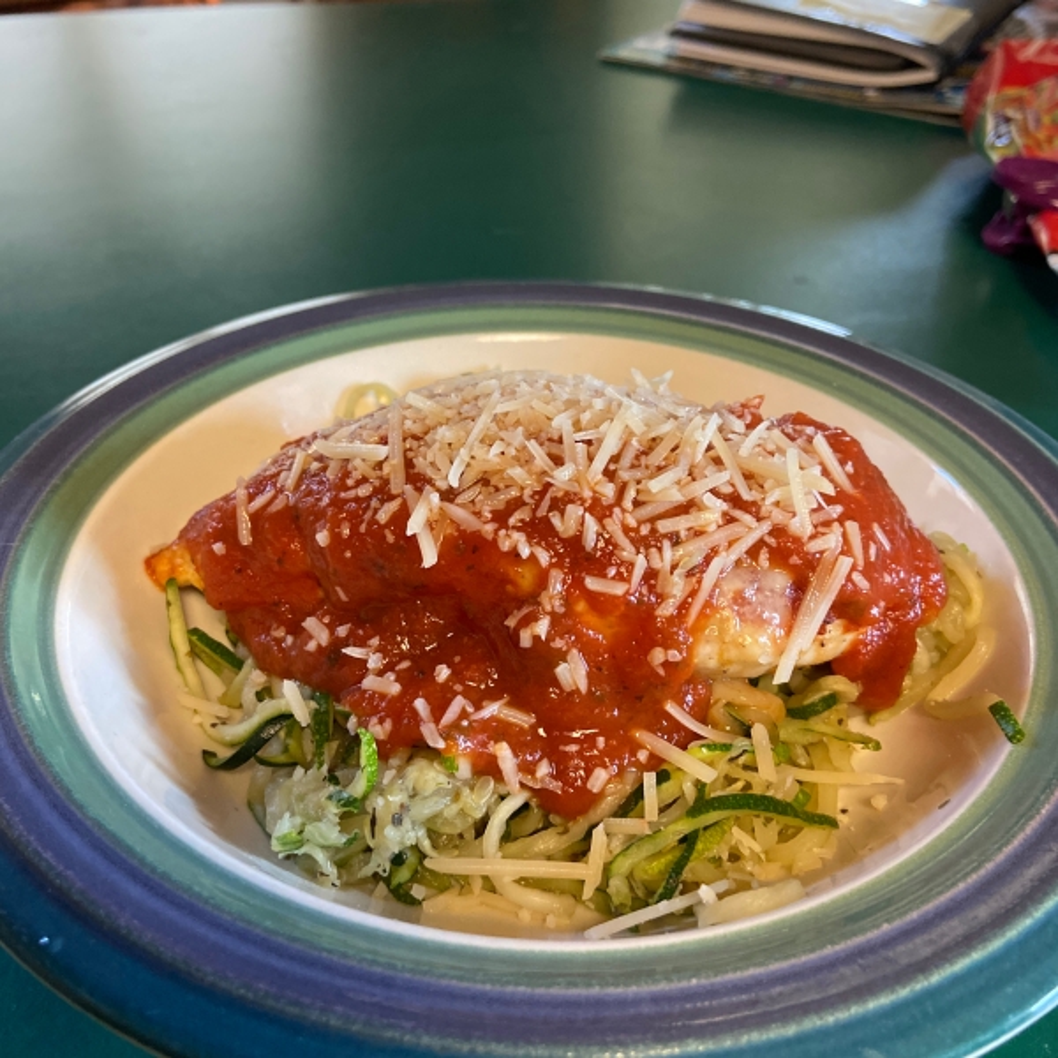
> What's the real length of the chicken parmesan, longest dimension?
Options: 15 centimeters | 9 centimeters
15 centimeters
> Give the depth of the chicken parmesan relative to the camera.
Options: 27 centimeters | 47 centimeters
27 centimeters
